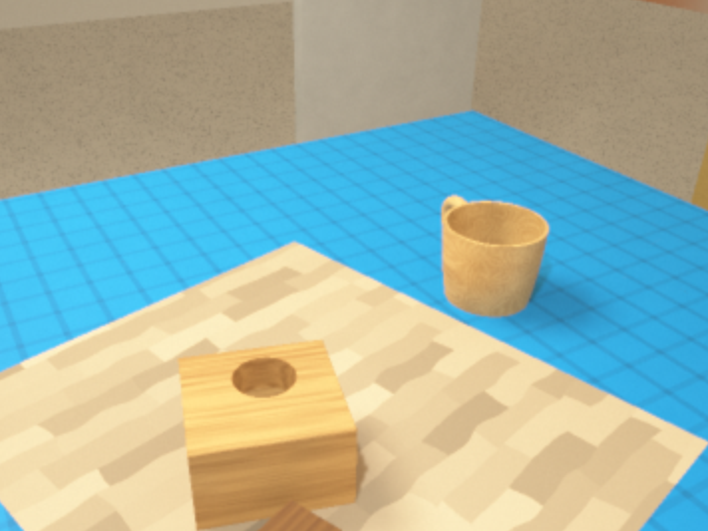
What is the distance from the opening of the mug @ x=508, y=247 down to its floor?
55 millimeters.
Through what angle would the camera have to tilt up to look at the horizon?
29°.
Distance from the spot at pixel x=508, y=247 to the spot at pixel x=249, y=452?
234 millimeters.
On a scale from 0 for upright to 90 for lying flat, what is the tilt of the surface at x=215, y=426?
90°.
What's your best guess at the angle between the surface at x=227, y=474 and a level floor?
90°.
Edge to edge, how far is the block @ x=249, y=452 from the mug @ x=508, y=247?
138 millimeters.
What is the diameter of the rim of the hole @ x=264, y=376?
34 millimeters.
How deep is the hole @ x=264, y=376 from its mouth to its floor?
20 millimeters.
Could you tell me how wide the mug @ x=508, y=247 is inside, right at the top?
67 millimeters.
